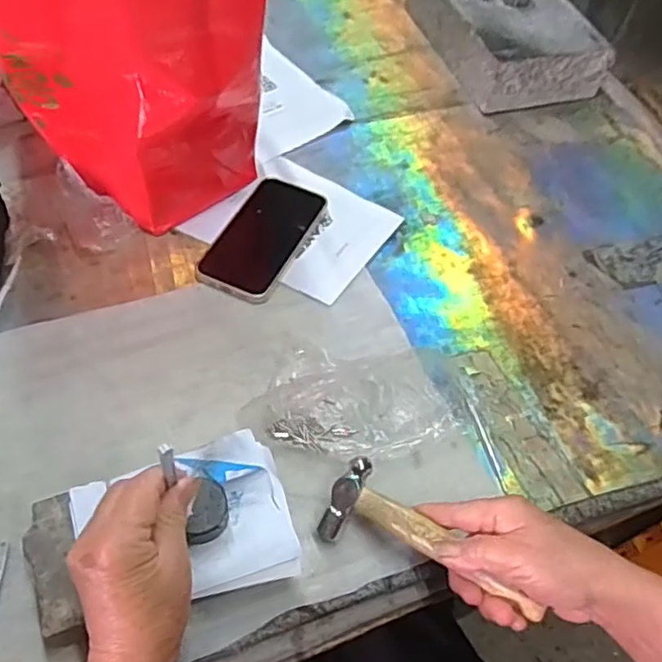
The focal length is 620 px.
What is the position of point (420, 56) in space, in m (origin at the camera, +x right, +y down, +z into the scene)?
(0.105, -0.324, 0.798)

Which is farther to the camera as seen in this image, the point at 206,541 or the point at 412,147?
the point at 412,147

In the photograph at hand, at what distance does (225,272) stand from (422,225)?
20.4 cm

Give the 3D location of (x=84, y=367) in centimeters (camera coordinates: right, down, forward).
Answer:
(-20.3, 3.1, 50.2)

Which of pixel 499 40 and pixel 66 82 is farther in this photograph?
pixel 499 40

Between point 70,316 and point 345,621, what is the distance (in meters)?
0.337

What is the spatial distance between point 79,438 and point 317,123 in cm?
42.9

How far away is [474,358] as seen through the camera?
0.552 meters

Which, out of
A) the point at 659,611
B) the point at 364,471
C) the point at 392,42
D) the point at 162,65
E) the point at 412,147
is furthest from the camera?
the point at 392,42

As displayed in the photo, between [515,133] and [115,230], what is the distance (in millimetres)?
451

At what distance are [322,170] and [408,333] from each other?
220mm

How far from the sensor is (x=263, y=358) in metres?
0.525

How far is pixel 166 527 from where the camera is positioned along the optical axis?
331mm

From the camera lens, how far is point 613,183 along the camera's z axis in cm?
71.5

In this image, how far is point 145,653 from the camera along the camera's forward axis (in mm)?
293

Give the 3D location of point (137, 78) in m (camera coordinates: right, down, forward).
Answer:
(-0.150, -0.191, 0.497)

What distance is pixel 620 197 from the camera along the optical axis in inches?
27.69

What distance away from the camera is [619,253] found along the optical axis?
0.642m

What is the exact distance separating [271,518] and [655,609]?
229mm

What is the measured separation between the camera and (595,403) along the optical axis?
534 mm

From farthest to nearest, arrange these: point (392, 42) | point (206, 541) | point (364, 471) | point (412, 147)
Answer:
1. point (392, 42)
2. point (412, 147)
3. point (364, 471)
4. point (206, 541)

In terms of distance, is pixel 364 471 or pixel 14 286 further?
pixel 14 286

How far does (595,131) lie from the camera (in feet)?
2.497
